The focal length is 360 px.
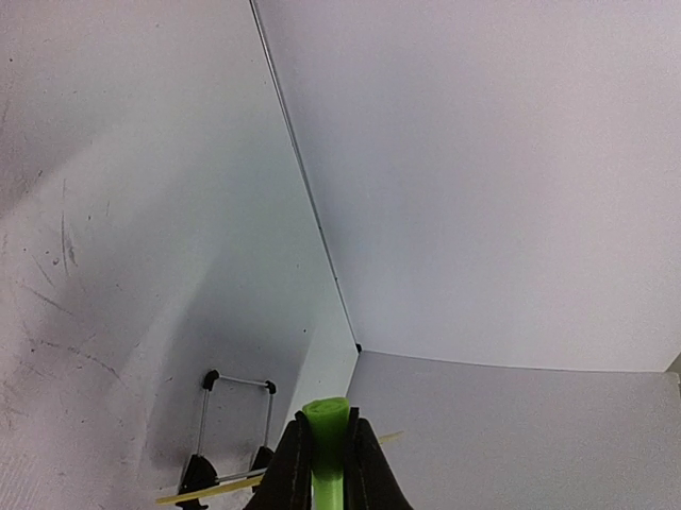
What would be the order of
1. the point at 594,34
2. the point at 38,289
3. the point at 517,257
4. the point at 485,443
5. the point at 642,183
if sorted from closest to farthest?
the point at 38,289, the point at 594,34, the point at 642,183, the point at 517,257, the point at 485,443

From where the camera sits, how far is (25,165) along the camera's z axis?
176 mm

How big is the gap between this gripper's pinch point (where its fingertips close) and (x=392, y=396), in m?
0.89

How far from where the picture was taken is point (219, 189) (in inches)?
15.19

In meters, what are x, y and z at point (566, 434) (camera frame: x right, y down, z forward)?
(0.594, 0.469, 0.699)

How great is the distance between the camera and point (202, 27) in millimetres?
321

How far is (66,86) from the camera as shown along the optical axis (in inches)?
7.69

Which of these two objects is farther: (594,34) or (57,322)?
(594,34)

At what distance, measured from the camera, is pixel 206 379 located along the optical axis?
1.216ft

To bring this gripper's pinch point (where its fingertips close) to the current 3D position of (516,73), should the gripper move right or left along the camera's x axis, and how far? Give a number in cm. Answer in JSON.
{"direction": "right", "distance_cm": 24.7}

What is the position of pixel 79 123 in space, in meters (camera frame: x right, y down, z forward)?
(-0.186, -0.092, 0.212)

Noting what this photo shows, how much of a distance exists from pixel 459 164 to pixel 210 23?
0.40m

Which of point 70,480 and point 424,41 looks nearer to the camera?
point 70,480

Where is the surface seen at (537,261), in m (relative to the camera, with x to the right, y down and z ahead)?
(0.388, 0.025, 0.606)

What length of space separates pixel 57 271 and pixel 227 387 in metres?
0.26

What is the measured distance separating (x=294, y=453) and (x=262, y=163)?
0.43 meters

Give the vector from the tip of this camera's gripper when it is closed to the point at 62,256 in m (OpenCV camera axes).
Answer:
(-0.193, -0.046, 0.117)

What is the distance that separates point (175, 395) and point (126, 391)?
0.218 ft

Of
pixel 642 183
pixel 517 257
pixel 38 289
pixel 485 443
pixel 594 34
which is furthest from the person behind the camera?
pixel 485 443

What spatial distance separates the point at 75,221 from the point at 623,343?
105.8cm

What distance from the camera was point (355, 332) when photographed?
94.5 centimetres

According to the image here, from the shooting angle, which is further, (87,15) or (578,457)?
(578,457)

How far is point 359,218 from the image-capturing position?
26.06 inches

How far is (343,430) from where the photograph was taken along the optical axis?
85 mm

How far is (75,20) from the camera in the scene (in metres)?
0.19

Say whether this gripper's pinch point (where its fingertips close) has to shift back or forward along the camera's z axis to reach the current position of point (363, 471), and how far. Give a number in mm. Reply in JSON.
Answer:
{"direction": "back", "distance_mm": 28}

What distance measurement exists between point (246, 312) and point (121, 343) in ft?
0.65
